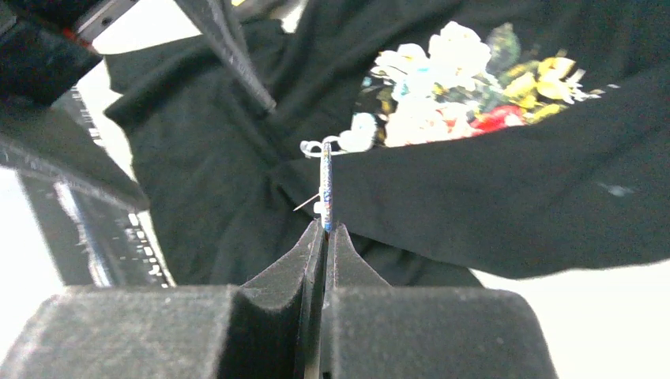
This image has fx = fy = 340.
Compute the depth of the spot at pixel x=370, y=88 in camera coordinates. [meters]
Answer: 0.307 m
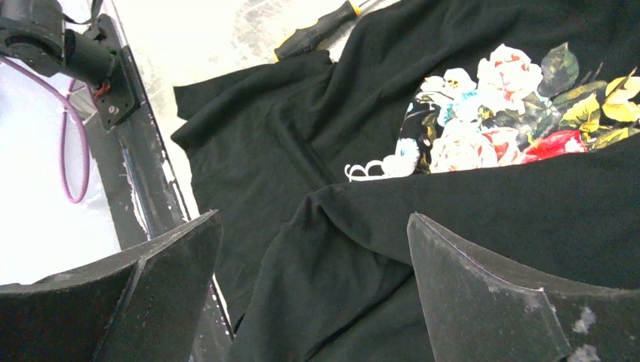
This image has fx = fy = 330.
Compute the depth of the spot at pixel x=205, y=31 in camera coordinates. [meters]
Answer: 0.441 m
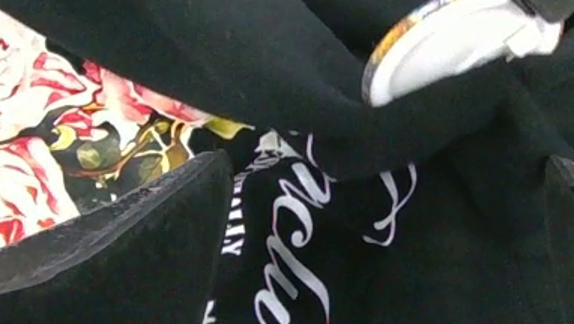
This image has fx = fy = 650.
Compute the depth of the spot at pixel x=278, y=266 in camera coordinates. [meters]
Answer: 0.225 m
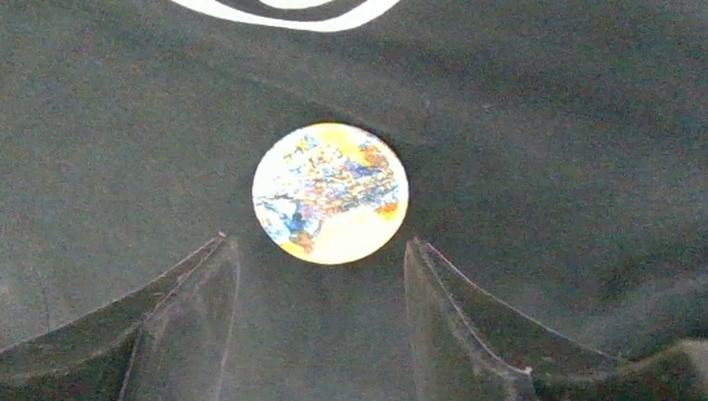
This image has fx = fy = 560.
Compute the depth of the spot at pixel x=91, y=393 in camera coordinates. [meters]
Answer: 0.064 m
